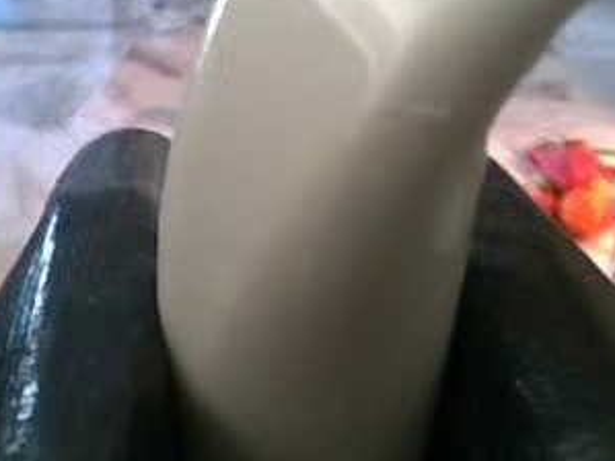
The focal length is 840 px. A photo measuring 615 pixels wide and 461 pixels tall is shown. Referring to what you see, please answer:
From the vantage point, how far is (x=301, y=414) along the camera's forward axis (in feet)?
0.194

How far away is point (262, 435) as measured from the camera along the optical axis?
2.38 inches

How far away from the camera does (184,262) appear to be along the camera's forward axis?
0.058m

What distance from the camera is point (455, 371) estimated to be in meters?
0.068

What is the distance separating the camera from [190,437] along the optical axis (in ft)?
0.205
